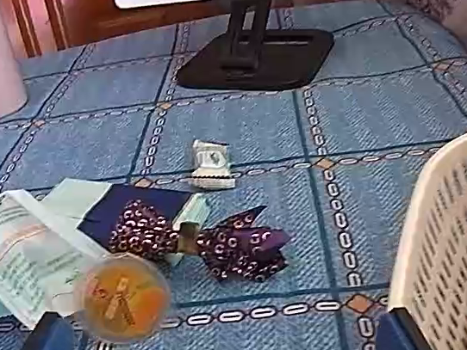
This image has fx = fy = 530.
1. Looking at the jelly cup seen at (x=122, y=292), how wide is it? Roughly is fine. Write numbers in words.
Five centimetres.
